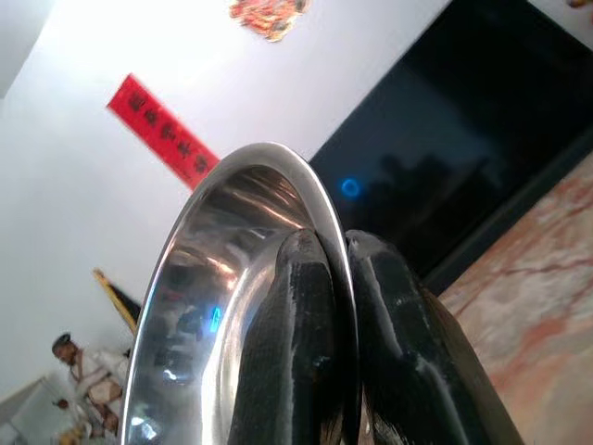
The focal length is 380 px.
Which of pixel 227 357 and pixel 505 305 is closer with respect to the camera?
pixel 227 357

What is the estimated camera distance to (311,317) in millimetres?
62

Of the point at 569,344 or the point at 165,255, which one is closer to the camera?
the point at 165,255

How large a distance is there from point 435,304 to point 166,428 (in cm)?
17.1

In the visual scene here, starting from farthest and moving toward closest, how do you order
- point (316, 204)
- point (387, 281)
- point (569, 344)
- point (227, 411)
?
point (569, 344) → point (227, 411) → point (316, 204) → point (387, 281)

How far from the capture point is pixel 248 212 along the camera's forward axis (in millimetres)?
176

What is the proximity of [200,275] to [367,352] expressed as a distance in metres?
0.153

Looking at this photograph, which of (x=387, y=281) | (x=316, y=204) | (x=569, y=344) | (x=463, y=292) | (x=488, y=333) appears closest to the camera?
(x=387, y=281)

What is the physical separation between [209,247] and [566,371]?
37.4cm

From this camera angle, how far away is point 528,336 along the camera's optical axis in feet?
1.480

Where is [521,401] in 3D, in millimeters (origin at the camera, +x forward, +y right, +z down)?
(379, 231, 191)

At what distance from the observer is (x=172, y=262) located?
20.6 cm

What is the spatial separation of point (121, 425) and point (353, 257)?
0.171 metres

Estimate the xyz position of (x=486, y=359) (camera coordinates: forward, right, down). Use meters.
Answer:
(0.491, 0.253, 0.190)

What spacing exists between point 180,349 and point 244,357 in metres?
0.151

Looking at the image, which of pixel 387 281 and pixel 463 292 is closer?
pixel 387 281

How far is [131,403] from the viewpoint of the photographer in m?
0.185

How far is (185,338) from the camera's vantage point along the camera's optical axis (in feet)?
0.658

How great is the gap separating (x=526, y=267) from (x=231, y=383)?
576 mm

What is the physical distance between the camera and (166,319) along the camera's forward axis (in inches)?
8.00

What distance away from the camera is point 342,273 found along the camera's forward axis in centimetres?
7.9

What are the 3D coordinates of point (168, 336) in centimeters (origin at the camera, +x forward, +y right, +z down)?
(20.1, -7.0, 6.5)

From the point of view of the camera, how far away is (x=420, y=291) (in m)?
0.066
